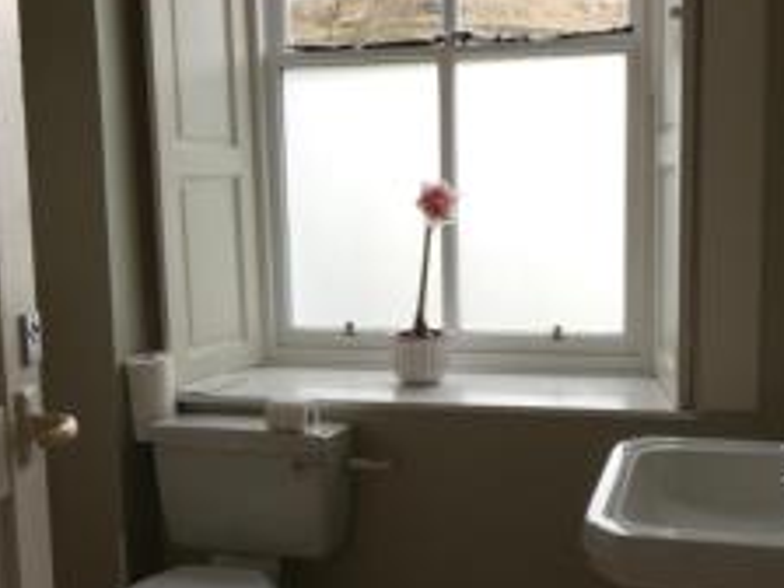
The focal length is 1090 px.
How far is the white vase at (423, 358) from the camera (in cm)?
266.0
